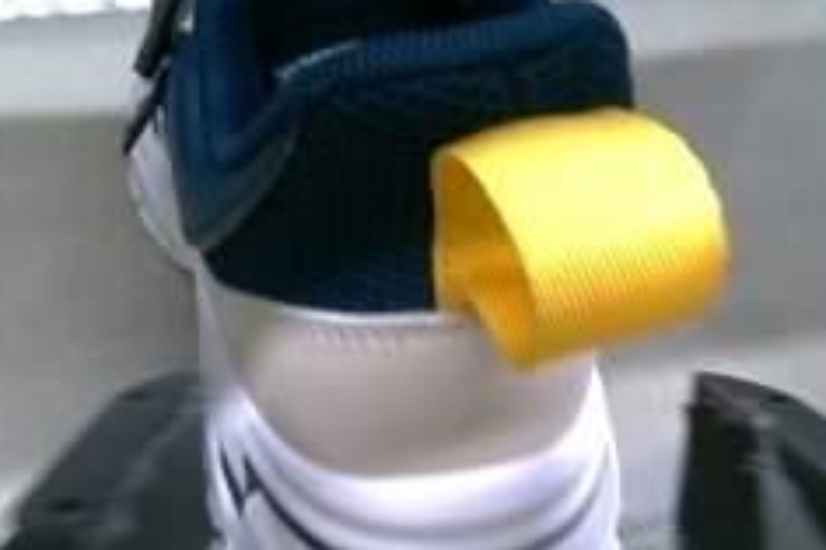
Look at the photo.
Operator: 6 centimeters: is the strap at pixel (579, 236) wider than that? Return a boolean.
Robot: False
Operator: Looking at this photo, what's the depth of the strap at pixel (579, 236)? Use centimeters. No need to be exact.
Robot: 8 centimeters.
